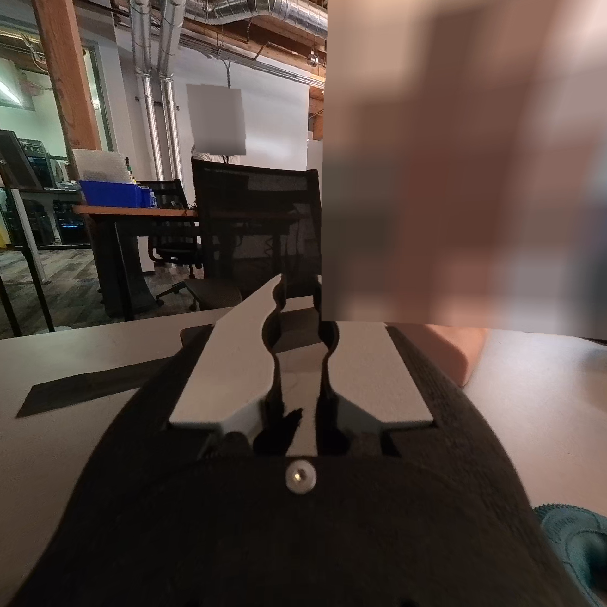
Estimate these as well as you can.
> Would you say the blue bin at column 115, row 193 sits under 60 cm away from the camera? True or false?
False.
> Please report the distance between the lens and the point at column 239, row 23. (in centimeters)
321.0 cm.
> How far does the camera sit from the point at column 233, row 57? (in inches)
137.4 in.
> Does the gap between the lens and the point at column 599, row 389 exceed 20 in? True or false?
False.
